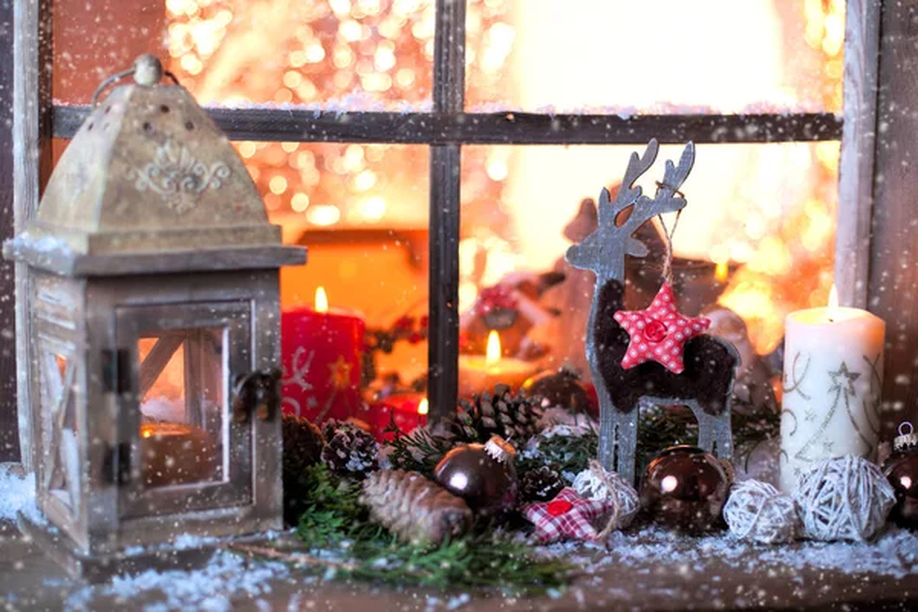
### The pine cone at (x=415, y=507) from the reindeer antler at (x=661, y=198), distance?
About 0.31 meters.

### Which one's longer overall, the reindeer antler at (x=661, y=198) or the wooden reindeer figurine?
The wooden reindeer figurine.

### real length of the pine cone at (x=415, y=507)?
About 0.08 meters.

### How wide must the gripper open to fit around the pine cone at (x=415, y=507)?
About 0.05 meters.

